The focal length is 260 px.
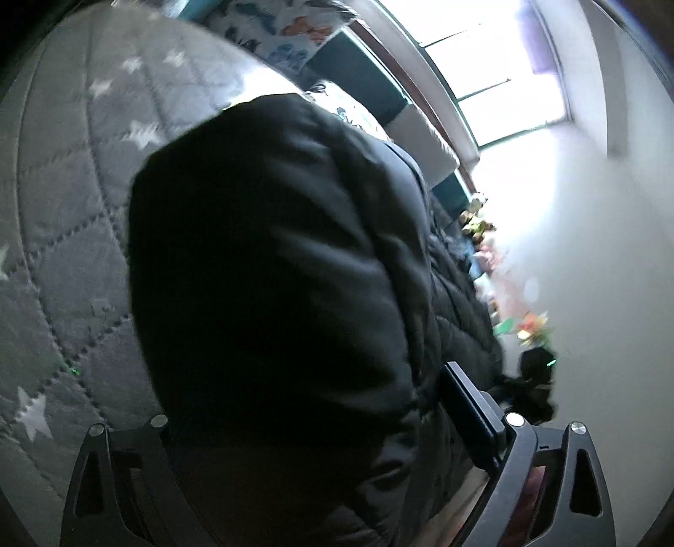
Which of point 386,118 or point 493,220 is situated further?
point 493,220

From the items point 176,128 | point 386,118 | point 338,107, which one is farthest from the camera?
point 386,118

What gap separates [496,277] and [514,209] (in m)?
0.701

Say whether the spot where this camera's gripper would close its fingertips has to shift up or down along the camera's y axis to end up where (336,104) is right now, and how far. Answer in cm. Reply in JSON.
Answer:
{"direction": "up", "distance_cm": 91.8}

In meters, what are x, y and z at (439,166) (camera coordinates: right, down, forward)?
(0.715, -0.868, 1.576)

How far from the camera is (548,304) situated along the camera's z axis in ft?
4.651

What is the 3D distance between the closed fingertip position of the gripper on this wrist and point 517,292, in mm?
2032

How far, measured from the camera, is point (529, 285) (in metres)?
1.574

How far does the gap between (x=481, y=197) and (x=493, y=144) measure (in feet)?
3.041

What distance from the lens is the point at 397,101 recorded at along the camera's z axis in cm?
128.5

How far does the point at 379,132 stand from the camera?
4.028ft

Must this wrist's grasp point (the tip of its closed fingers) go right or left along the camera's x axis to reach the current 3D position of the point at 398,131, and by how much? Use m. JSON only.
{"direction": "right", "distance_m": 0.385}

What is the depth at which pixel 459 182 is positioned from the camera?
1778 millimetres

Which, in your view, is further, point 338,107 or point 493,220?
point 493,220

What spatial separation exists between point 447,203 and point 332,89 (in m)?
1.329

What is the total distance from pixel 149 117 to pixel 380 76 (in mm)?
1589

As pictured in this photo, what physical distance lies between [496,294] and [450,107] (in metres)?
1.742

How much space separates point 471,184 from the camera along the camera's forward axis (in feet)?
6.970

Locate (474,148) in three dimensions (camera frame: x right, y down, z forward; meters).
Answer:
(1.454, -1.503, 2.182)

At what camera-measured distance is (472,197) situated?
2044 millimetres

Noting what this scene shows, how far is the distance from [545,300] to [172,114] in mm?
2111

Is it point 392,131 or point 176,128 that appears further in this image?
point 392,131

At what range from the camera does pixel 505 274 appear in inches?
68.88

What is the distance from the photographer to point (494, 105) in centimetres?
178.2

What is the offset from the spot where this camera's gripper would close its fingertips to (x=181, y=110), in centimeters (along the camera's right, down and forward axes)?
(-12.4, -17.8, 1.1)

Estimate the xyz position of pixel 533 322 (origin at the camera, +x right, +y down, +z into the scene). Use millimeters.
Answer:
(1392, 229, 1448)

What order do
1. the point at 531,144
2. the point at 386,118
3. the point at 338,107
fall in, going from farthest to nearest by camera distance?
the point at 531,144, the point at 386,118, the point at 338,107
